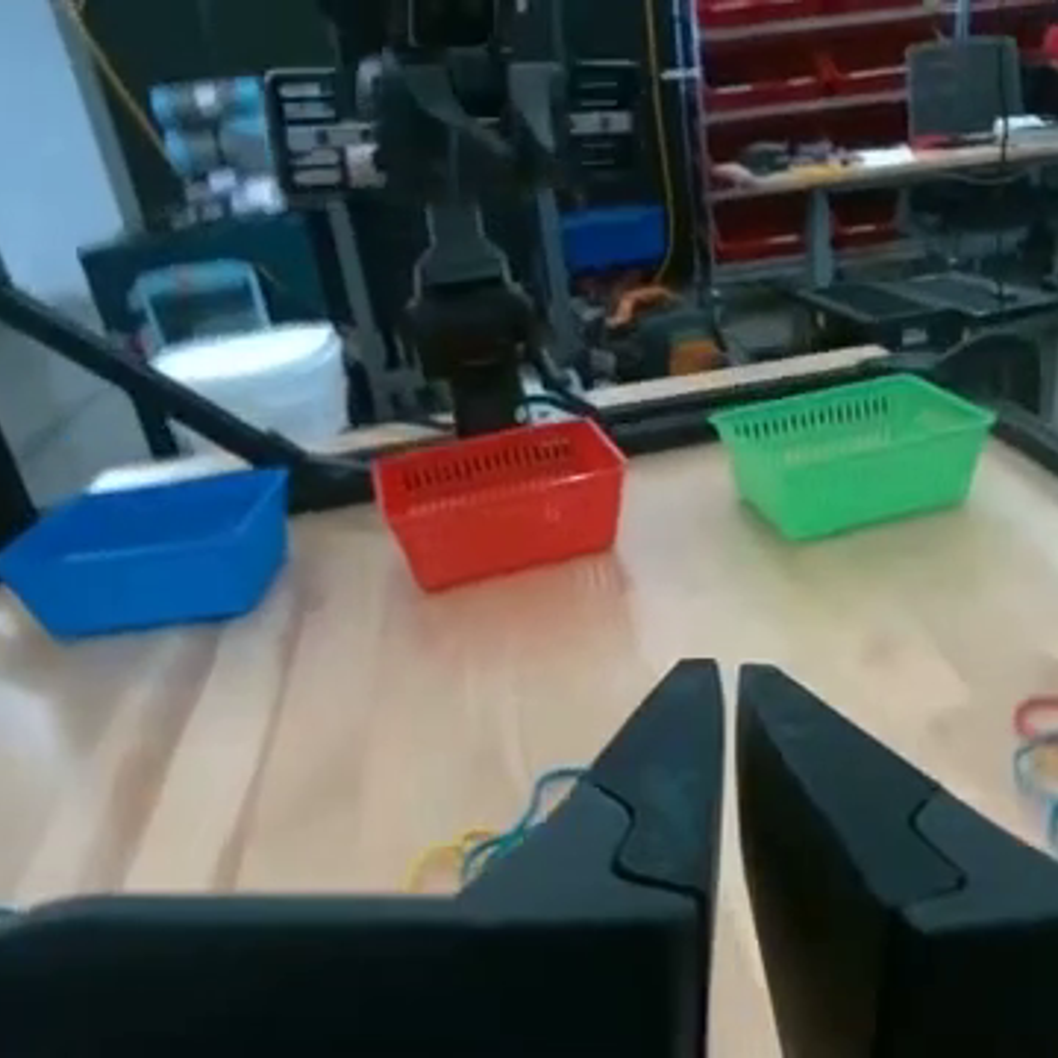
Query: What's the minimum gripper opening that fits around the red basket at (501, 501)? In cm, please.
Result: Around 14.0 cm.
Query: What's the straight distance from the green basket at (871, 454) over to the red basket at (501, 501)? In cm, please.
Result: Around 22.1 cm.
